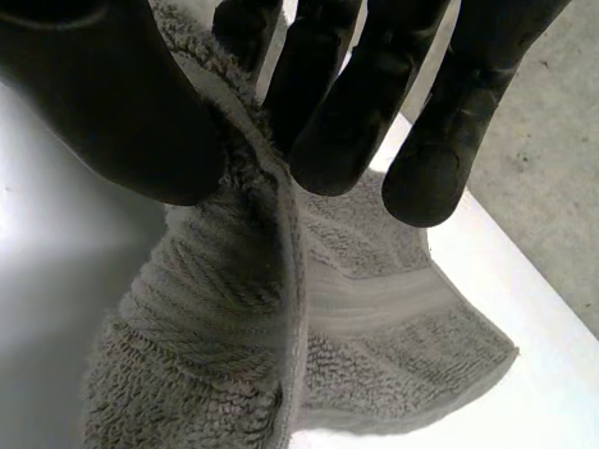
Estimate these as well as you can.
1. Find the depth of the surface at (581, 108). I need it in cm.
63 cm
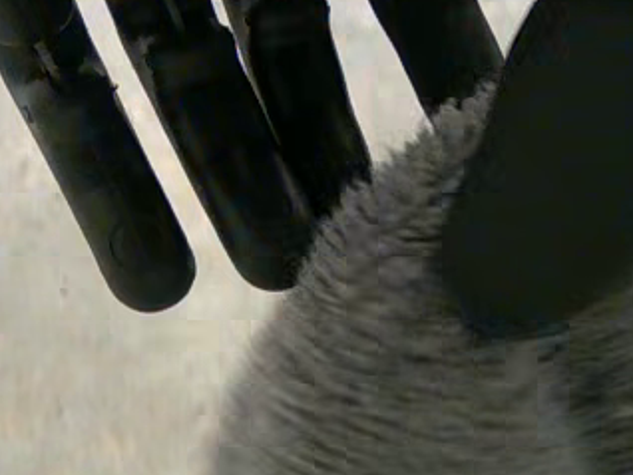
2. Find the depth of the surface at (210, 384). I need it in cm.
58 cm
